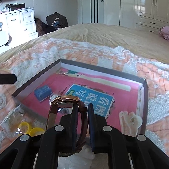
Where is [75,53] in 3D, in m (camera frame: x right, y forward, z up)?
(-0.044, 0.533, 0.153)

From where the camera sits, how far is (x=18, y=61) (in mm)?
467

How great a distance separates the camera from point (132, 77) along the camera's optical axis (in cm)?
31.7

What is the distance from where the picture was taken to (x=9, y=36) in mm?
1132

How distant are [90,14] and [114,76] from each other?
10.967 ft

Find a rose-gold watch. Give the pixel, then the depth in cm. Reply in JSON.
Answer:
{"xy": [65, 100], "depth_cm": 12.3}

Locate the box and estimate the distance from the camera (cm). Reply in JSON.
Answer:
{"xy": [102, 68], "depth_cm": 35.2}

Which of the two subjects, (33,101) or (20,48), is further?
(20,48)

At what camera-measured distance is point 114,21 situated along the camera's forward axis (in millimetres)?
2278

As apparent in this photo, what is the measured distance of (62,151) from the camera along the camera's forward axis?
62 millimetres

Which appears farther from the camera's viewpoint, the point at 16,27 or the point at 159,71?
the point at 16,27

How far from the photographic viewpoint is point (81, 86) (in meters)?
0.325

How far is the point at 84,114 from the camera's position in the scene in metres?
0.117

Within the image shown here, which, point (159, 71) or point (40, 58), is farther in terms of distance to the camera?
point (40, 58)

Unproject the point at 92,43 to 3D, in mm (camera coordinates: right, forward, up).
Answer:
(49, 678, 260)

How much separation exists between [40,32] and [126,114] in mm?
1756

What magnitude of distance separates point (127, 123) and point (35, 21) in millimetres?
1853

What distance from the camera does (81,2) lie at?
275.8 centimetres

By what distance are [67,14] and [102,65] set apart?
2859 millimetres
